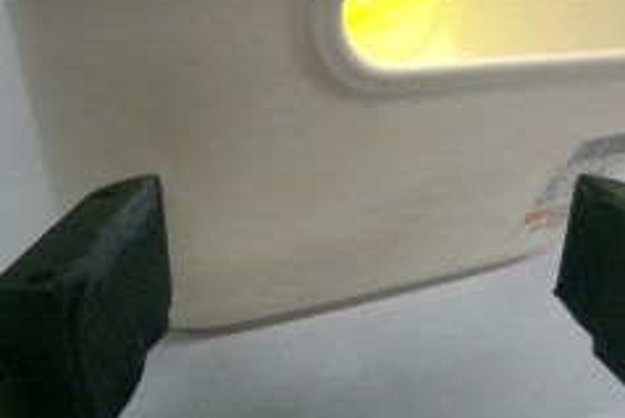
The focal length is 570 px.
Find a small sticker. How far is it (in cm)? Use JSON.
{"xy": [597, 159], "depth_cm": 14.3}
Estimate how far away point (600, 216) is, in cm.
9.5
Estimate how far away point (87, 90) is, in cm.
8.8
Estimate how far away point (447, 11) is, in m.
0.255
